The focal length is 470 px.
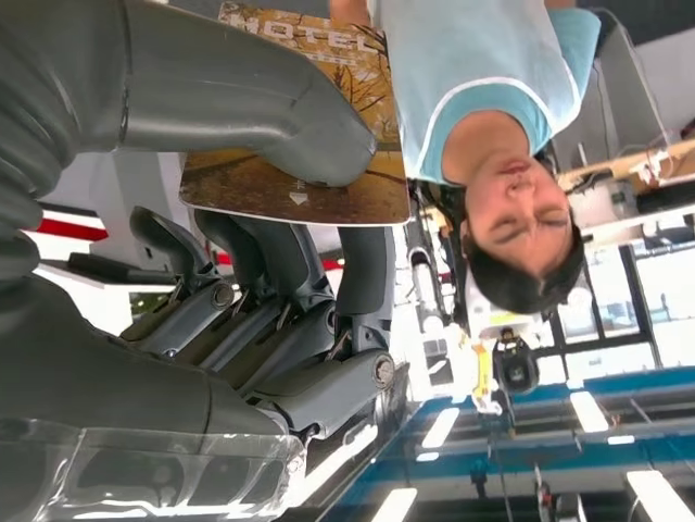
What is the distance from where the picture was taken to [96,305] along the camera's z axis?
46.58 inches

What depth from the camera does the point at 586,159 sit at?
87.94 inches

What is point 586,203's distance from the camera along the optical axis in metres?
2.329

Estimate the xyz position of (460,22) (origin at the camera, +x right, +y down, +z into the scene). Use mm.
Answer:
(174, -366, 715)

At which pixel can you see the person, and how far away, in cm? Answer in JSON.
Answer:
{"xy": [484, 65], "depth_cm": 70.8}

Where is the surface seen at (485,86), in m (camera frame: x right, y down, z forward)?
(0.211, -0.266, 0.710)

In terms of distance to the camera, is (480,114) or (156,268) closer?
(480,114)

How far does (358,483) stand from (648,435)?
2070 mm

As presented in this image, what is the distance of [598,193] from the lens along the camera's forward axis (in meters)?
2.294

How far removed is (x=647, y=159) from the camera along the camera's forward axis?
6.534ft

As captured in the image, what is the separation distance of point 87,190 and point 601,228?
2.266 m

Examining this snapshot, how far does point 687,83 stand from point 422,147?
6.716 feet

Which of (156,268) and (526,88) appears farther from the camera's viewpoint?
(156,268)

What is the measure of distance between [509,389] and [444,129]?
1.369 meters

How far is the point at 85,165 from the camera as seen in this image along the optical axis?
1.348 metres

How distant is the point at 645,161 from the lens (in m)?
2.004

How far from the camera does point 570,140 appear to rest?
2.288 m
